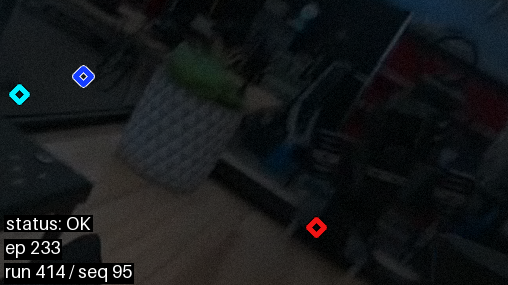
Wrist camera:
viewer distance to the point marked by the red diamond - 76 cm.
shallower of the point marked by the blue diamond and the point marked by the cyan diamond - The point marked by the cyan diamond.
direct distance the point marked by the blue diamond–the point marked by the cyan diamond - 104 cm.
